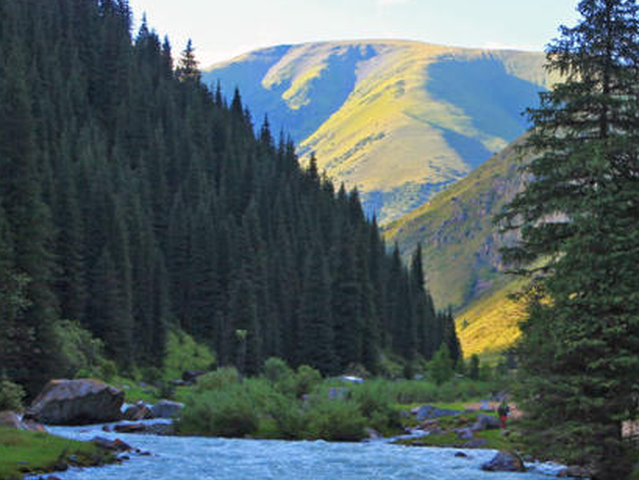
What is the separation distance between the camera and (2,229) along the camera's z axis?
56.8 m

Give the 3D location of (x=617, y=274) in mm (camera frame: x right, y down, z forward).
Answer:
(9024, 984, 23498)

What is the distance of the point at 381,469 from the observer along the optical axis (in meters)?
29.6

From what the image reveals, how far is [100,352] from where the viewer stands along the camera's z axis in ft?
230

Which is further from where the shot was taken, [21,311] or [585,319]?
[21,311]

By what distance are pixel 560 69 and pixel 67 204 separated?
57520 millimetres

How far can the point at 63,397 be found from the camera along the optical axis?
48.6m

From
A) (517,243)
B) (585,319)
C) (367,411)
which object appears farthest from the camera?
(367,411)

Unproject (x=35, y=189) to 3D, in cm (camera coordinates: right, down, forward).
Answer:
(-2065, -345, 6606)

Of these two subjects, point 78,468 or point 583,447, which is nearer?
point 583,447

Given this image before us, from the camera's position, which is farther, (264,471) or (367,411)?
(367,411)

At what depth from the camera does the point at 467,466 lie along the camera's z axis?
30.3 m

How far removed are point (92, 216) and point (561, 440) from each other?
209ft

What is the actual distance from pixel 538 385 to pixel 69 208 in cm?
5916

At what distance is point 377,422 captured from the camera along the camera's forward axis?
4823 centimetres

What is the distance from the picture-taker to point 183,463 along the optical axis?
31.9 metres

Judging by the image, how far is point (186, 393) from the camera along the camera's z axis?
51242mm

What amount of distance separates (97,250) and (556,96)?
58.9 metres

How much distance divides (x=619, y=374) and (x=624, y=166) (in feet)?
22.7

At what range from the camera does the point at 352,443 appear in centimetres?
4257

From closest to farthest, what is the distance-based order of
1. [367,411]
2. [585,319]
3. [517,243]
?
[585,319] < [517,243] < [367,411]

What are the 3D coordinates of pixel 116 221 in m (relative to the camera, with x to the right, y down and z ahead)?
(-18.24, -1.47, 80.23)

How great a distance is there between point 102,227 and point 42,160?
7742 mm
